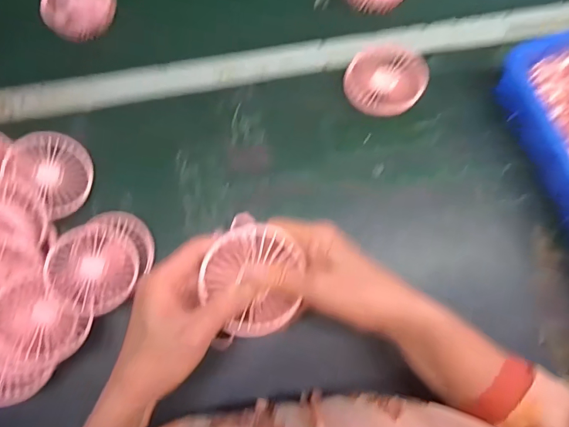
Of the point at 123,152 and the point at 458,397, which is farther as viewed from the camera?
the point at 123,152

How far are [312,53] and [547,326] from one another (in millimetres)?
404

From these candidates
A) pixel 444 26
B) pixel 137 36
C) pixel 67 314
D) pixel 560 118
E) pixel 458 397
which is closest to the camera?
pixel 458 397

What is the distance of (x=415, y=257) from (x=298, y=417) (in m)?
0.221

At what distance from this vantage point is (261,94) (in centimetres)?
47.3

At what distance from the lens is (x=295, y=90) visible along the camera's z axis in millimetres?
474

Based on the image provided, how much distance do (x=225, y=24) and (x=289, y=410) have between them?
91.1 cm

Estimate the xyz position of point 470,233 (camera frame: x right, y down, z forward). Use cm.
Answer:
(20.2, 2.2, 45.0)

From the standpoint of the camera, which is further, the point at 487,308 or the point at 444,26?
the point at 444,26

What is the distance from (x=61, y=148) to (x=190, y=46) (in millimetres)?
642

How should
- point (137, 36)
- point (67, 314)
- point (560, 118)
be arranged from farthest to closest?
1. point (137, 36)
2. point (560, 118)
3. point (67, 314)

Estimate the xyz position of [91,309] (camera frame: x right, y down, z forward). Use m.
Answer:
(-0.193, 0.096, 0.393)

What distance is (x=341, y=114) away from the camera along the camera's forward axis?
1.548ft

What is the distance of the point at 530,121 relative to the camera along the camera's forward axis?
438 millimetres

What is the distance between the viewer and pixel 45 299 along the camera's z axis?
0.377 m

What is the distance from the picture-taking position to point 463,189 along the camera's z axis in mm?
460

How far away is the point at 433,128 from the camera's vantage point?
18.61 inches

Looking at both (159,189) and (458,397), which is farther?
(159,189)

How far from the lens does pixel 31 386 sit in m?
0.378

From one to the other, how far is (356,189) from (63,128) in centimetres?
34.2

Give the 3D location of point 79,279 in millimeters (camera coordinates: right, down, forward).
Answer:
(-203, 65, 387)

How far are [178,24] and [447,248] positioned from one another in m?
0.827

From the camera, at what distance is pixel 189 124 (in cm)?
46.7
